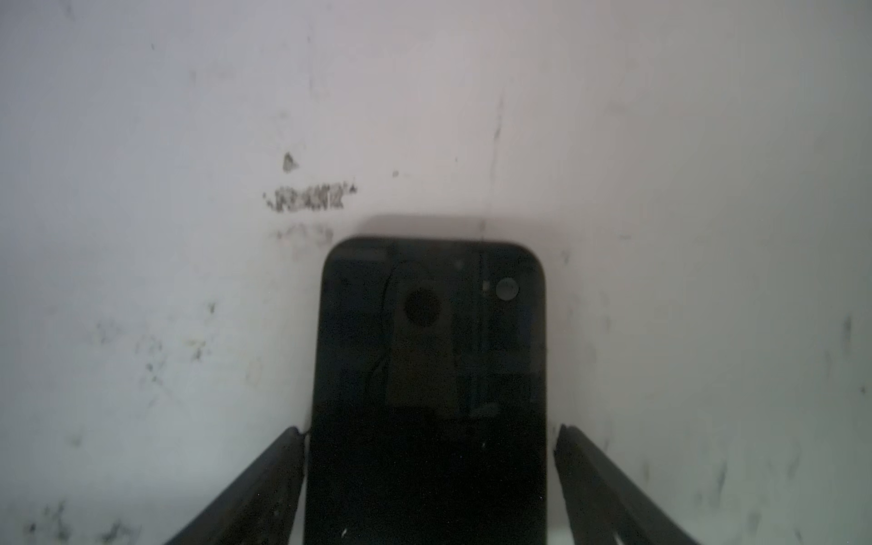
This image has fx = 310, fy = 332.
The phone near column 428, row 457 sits 0.004m from the gripper's fingertips.
